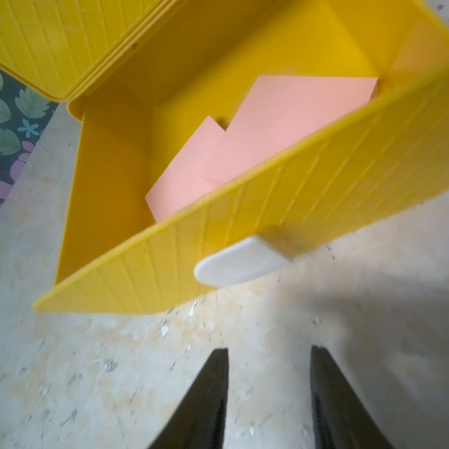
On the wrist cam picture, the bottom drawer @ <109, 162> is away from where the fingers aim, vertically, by 42 millimetres up.
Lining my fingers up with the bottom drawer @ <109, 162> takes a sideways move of 110 millimetres to the left.
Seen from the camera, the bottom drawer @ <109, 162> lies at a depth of 177 millimetres.
